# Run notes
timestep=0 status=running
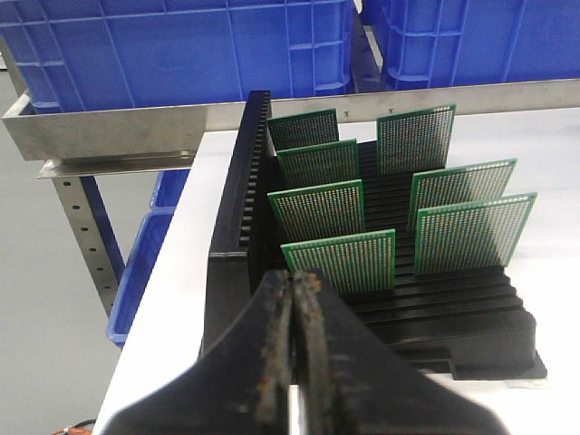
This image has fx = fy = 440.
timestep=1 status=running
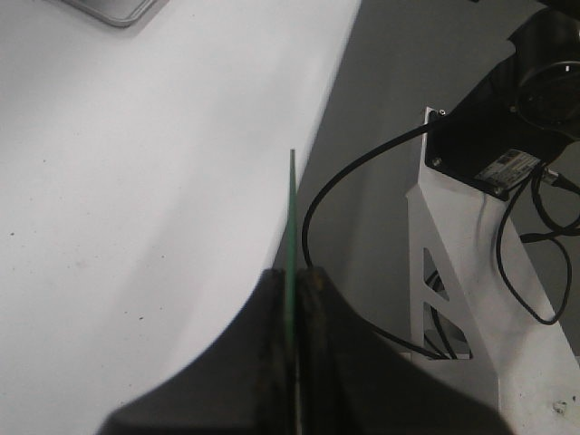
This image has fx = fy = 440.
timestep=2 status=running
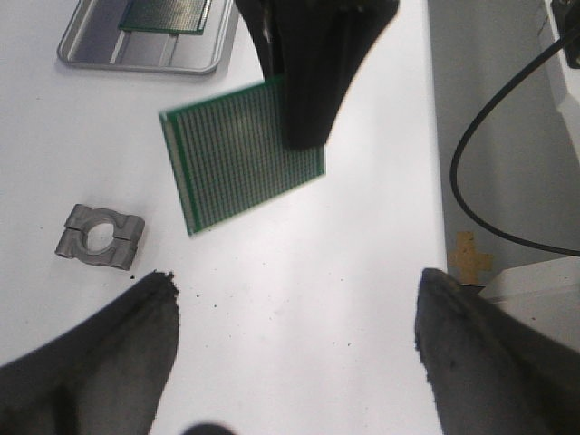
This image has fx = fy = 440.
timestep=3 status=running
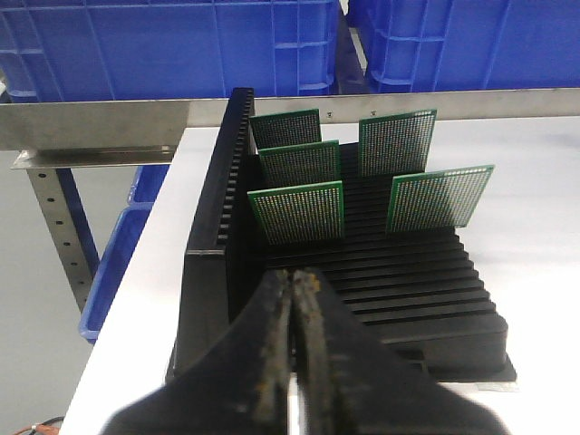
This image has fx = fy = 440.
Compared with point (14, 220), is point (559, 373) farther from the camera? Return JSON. {"result": false}
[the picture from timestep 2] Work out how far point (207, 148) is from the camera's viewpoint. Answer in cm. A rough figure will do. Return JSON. {"result_cm": 16}
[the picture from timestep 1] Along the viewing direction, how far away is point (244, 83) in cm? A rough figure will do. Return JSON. {"result_cm": 40}
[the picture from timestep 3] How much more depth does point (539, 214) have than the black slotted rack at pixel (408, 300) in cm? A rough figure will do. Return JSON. {"result_cm": 13}
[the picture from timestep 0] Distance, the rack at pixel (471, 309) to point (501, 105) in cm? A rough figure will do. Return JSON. {"result_cm": 39}
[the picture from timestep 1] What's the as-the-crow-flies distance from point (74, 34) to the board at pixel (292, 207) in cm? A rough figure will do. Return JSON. {"result_cm": 28}
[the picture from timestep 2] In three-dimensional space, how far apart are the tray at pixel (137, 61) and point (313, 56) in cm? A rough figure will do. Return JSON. {"result_cm": 28}
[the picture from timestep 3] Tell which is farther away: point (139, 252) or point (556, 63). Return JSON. {"result": "point (556, 63)"}
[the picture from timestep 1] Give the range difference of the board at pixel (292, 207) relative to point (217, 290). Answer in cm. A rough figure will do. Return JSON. {"result_cm": -10}
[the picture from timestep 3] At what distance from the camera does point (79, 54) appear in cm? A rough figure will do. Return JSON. {"result_cm": 53}
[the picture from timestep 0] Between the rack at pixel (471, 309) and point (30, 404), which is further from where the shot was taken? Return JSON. {"result": "point (30, 404)"}
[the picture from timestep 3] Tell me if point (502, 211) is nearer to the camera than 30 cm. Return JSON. {"result": false}
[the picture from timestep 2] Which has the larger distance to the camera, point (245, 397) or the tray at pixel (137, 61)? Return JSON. {"result": "tray at pixel (137, 61)"}
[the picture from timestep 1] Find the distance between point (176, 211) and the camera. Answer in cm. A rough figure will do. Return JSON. {"result_cm": 31}
